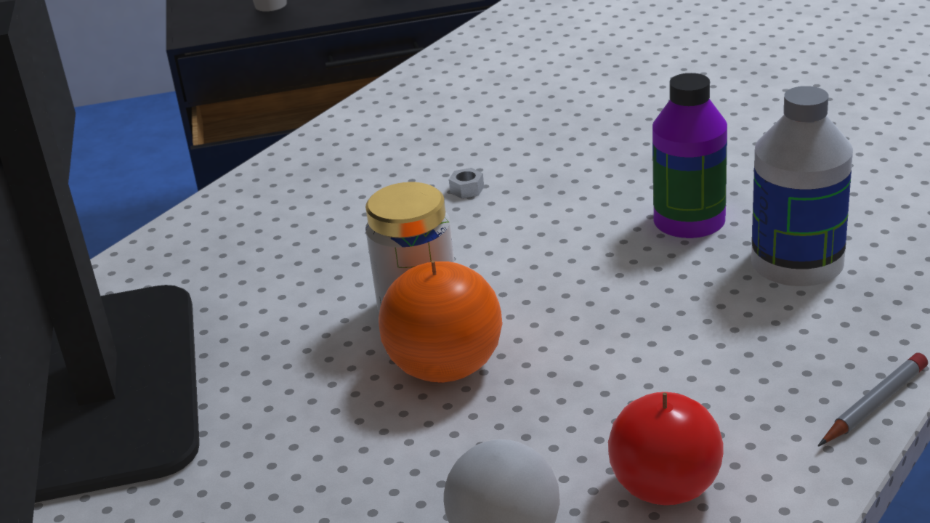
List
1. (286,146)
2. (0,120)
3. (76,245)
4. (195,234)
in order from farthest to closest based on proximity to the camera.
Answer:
(286,146) > (195,234) > (76,245) > (0,120)

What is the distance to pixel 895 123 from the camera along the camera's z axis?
1.17m

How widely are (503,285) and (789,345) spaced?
8.58 inches

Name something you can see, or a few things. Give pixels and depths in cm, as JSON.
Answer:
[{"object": "bottle", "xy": [801, 193], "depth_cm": 93.7}]

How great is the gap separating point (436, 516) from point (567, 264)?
28.3 centimetres

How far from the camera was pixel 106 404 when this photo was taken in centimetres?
91.8

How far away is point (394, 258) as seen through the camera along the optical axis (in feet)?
3.08

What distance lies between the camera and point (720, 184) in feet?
3.38

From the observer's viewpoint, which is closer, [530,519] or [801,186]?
[530,519]

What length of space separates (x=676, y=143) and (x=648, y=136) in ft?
0.62

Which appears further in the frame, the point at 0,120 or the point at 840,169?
the point at 840,169

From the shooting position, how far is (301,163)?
1.21m

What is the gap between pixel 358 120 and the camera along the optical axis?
1.27 meters

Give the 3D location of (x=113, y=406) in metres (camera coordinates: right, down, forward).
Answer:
(-0.239, 0.099, 0.915)

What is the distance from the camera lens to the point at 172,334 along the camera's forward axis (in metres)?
0.98

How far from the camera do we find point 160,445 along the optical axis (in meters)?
0.88

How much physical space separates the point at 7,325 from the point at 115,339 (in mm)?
225

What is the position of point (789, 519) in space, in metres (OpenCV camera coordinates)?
(0.189, 0.151, 0.783)
